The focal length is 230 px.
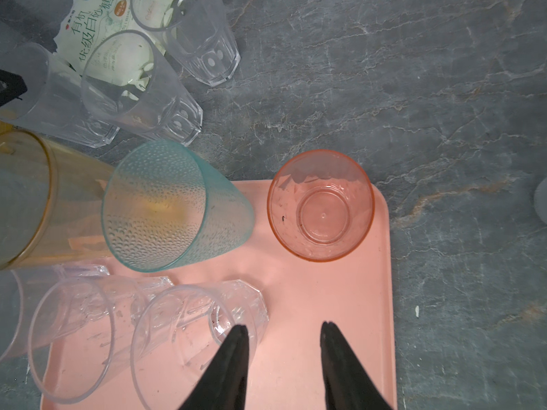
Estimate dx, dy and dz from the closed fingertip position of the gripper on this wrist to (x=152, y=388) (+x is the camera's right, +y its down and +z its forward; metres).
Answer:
(-0.087, 0.070, 0.070)

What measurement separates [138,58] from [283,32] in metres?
0.166

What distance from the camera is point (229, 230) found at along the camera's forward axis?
178 millimetres

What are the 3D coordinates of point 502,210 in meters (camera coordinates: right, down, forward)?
(0.202, 0.004, 0.194)

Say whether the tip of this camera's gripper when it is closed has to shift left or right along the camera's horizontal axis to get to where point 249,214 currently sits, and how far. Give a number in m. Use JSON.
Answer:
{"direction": "left", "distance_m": 0.026}

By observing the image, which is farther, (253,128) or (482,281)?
(253,128)

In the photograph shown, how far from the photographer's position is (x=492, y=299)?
0.614 feet

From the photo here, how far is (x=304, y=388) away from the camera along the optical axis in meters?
0.214

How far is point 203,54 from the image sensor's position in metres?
0.255

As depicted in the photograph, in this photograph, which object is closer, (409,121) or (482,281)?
(482,281)

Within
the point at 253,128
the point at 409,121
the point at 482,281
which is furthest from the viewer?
the point at 253,128

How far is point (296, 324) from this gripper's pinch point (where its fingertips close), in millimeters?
143

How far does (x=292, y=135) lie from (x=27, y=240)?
0.223 metres

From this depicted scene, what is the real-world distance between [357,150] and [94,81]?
270 mm

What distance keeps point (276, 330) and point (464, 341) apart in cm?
16.4

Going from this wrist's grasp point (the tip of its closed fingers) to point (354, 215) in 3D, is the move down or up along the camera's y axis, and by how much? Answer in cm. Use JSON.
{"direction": "up", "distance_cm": 4.1}

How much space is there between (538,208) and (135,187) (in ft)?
1.055

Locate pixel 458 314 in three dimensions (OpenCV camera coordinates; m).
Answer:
(0.160, 0.089, 0.192)

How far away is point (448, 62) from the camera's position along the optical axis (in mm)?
223

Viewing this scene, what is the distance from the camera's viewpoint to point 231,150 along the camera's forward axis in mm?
275

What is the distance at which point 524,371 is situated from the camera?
0.175 meters

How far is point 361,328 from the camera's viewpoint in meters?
0.207

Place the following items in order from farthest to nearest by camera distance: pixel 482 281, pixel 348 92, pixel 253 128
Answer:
pixel 253 128, pixel 348 92, pixel 482 281

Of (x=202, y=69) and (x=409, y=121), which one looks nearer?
(x=409, y=121)

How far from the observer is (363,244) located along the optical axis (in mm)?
217

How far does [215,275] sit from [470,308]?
0.791ft

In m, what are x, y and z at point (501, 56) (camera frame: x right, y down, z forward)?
(0.219, -0.134, 0.211)
